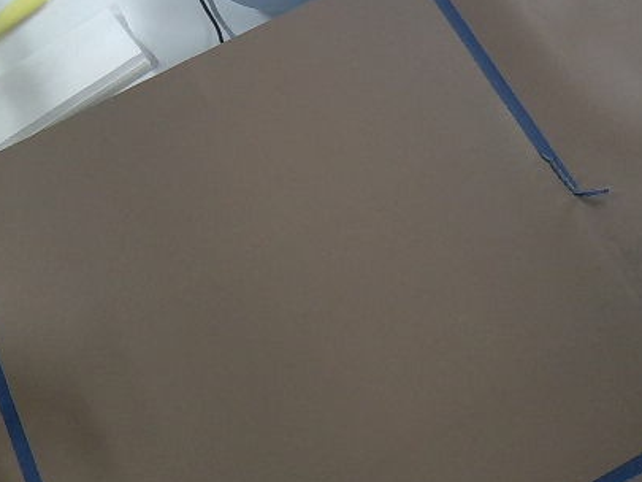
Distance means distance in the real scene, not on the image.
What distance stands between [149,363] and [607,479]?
0.975ft

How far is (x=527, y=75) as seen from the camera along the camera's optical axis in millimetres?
526

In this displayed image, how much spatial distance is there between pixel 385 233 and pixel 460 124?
3.82 inches

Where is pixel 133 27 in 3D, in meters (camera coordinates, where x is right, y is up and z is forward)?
(-0.171, 0.195, 0.689)

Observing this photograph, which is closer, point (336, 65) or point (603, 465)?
point (603, 465)

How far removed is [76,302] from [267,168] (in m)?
0.16

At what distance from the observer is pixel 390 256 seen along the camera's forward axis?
0.49 meters

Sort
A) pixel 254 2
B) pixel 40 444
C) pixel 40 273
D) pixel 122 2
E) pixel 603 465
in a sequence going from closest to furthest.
pixel 603 465
pixel 40 444
pixel 40 273
pixel 254 2
pixel 122 2

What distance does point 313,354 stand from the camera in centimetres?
48.0

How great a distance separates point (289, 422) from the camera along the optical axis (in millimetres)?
468

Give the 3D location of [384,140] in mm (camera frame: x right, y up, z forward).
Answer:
(45, 71, 523)

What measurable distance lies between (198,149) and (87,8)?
0.839 ft

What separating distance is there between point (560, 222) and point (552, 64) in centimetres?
12.2

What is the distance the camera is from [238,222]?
0.52 metres

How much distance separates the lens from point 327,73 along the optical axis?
54.5 centimetres

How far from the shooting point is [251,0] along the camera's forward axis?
61.4 centimetres

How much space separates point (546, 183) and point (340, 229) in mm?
145

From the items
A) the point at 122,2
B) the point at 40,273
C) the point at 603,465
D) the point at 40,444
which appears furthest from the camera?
the point at 122,2

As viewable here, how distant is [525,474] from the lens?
0.44 metres

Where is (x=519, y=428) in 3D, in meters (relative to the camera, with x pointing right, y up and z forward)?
(0.123, -0.116, 0.449)

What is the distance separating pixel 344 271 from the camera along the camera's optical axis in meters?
0.49

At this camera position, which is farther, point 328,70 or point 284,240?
point 328,70

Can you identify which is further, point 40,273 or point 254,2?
point 254,2
